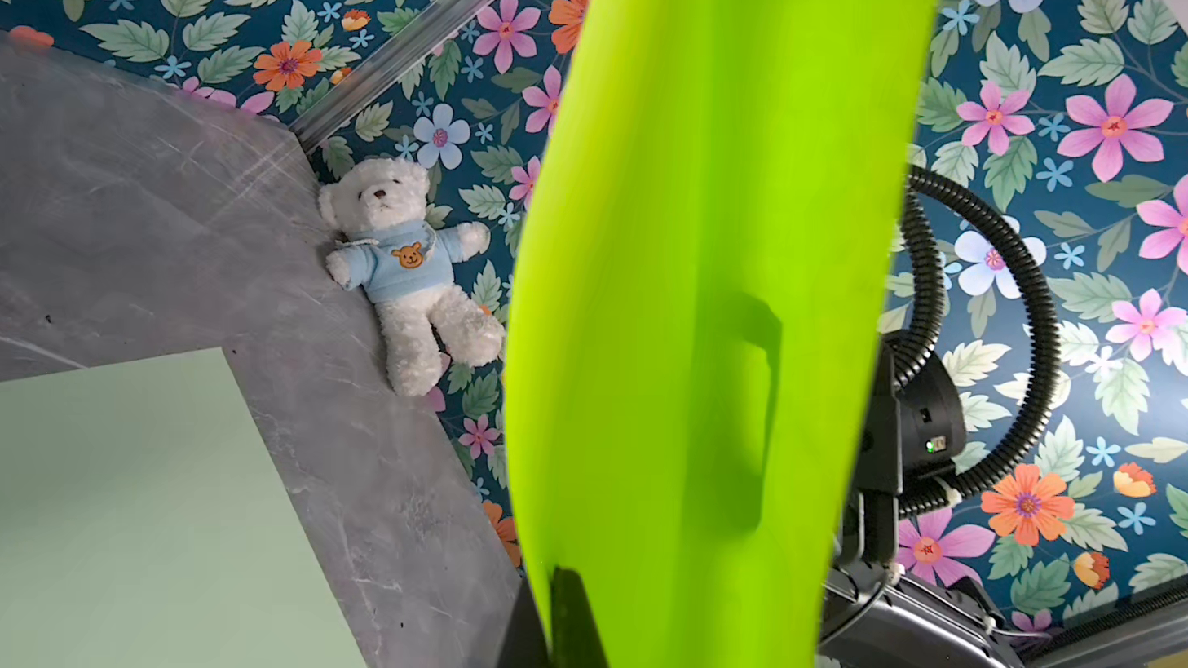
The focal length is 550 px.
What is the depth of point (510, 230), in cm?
79.2
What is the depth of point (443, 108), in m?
0.806
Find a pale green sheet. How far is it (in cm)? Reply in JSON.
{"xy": [147, 602], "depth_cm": 35.7}
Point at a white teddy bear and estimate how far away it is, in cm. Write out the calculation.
Location: (398, 255)
Edge pixels: (359, 163), (473, 366)
Apparent size = sqrt((473 - 359)^2 + (366 - 163)^2) = 233 px
Actual size: about 30.2 cm
Depth = focal length * actual size / apparent size = 550 * 30.2 / 233 = 71.3 cm
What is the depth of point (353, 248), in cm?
71.1
